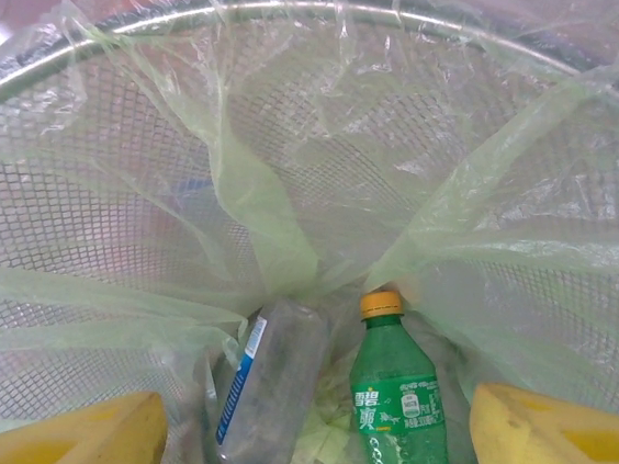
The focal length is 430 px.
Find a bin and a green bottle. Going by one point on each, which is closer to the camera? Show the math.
Bin: pixel (284, 10), depth ~ 10.0 cm
Green bottle: pixel (400, 405), depth ~ 27.7 cm
Depths: 10.0 < 27.7
Closer to the camera: bin
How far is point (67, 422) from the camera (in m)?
0.076
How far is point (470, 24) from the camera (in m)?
0.089
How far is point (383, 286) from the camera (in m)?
0.320
